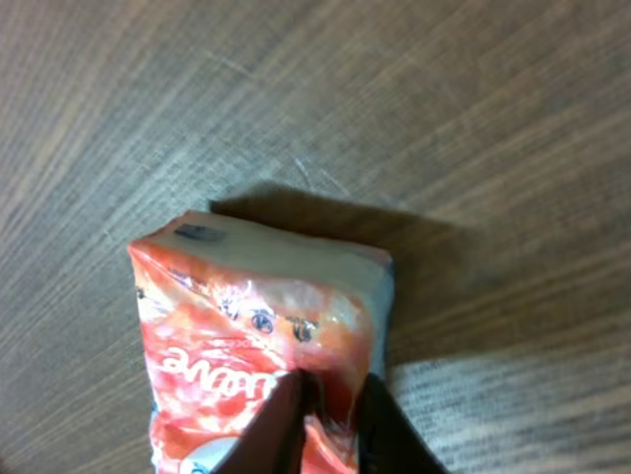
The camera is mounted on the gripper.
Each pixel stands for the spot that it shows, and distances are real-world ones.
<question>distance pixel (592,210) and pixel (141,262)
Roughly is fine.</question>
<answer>approx 9 centimetres</answer>
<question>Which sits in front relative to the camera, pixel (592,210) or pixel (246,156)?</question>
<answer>It's pixel (592,210).</answer>
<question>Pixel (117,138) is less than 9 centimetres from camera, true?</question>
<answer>No.</answer>
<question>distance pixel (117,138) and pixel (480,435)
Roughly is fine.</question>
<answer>Looks like 12 centimetres.</answer>
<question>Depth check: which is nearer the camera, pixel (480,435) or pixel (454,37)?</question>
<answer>Should be pixel (454,37).</answer>
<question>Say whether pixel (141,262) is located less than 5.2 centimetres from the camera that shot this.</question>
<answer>No.</answer>
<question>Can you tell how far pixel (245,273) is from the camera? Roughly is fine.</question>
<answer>It's roughly 9 centimetres from the lens.</answer>
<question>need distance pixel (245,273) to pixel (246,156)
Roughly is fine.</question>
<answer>Roughly 3 centimetres in a straight line.</answer>
